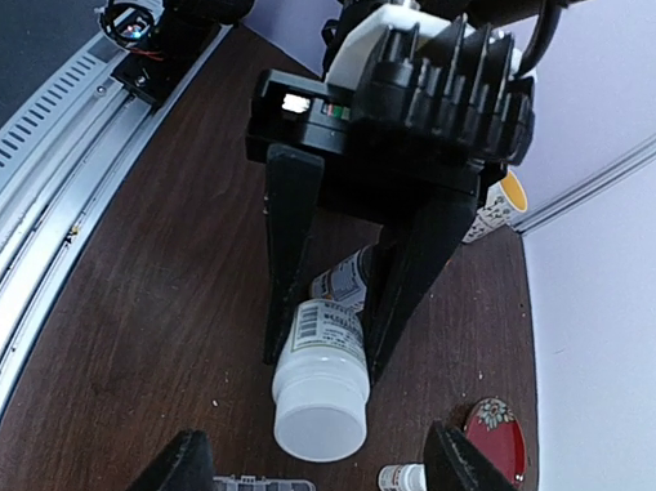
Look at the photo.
In a horizontally flipped copy of this photo, which side of the white mug seen at (507, 201) would the white bottle seen at (321, 388) be on: right or left?
A) left
B) right
-> B) right
Which way should I push the white mug seen at (507, 201) to get it farther from the white bottle seen at (321, 388): right or left, from the camera's view?
A) right
B) left
-> A) right
